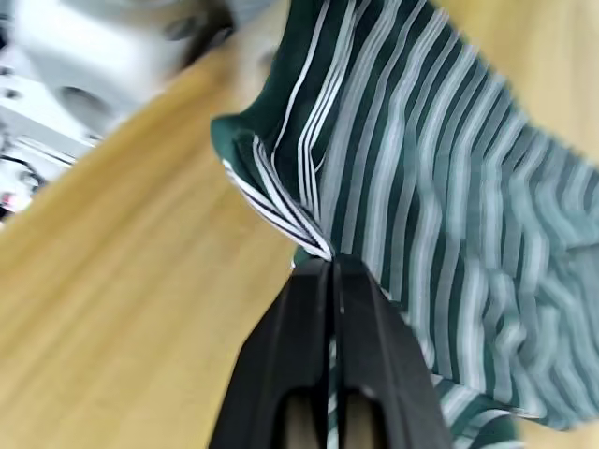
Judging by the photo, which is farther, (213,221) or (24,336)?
(213,221)

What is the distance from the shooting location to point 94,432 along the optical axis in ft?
0.370

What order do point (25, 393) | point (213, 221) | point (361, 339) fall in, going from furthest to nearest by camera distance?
1. point (213, 221)
2. point (25, 393)
3. point (361, 339)

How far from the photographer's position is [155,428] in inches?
4.78

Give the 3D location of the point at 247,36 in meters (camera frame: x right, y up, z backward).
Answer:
(-0.041, 0.145, -0.202)

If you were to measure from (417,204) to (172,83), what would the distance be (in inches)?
6.89

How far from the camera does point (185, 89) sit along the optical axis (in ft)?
0.571

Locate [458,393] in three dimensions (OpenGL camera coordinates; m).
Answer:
(0.093, -0.093, -0.172)

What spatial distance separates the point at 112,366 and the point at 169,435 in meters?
0.039

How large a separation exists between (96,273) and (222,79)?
0.453 feet

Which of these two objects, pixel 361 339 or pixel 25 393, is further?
pixel 25 393

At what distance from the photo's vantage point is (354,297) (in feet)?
0.224

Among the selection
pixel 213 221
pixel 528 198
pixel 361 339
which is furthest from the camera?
pixel 528 198

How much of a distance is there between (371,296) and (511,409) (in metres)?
0.184

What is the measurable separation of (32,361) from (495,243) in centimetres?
27.7

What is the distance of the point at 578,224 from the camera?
0.819ft

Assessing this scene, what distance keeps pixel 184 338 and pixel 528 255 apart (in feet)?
0.817

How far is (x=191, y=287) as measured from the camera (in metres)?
0.144

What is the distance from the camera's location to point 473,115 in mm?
243

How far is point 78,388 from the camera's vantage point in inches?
4.56

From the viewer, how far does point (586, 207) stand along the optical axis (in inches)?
10.14

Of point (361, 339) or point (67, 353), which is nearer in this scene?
point (361, 339)

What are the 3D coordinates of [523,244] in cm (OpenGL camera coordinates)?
(17.2, -0.3, -22.4)
